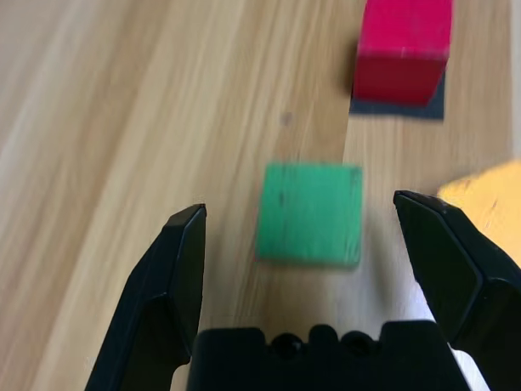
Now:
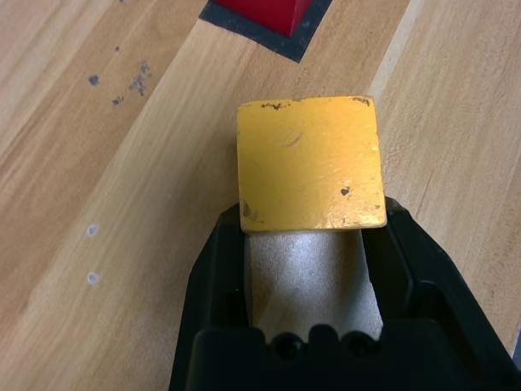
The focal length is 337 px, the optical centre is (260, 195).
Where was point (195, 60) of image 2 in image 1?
[361, 146]
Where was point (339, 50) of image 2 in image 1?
[471, 100]
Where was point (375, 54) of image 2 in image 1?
[503, 93]
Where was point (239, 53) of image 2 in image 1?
[392, 130]
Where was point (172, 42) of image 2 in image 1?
[336, 139]
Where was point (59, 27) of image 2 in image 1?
[250, 157]
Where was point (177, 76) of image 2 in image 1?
[352, 162]
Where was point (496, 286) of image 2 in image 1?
out of view
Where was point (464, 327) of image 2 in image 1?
on the gripper
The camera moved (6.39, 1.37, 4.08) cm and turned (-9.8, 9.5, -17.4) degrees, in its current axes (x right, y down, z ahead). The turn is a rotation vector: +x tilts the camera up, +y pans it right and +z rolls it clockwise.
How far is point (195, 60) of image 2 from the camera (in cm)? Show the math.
Match in image 1: (361, 146)
Lens distortion: small
Corrected for the turn = (361, 146) rotated by (9.8, -9.5, 17.4) degrees = (324, 113)
Disparity in x = 324 − 195 = 129 px
Pixels from centre = 324 − 260 = 64 px
Depth = (focal length × move right − pixels from centre × move ahead) / disparity = (337 × 6.39 − 64 × 4.08) / 129 = (2153.43 − 261.12) / 129 = 1892.31 / 129 = 14.7 cm
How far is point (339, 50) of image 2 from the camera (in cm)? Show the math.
Match in image 1: (471, 100)
Lens distortion: small
Corrected for the turn = (471, 100) rotated by (9.8, -9.5, 17.4) degrees = (434, 105)
Disparity in x = 434 − 339 = 95 px
Pixels from centre = 434 − 260 = 174 px
Depth = (focal length × move right − pixels from centre × move ahead) / disparity = (337 × 6.39 − 174 × 4.08) / 95 = (2153.43 − 709.92) / 95 = 1443.51 / 95 = 15.2 cm
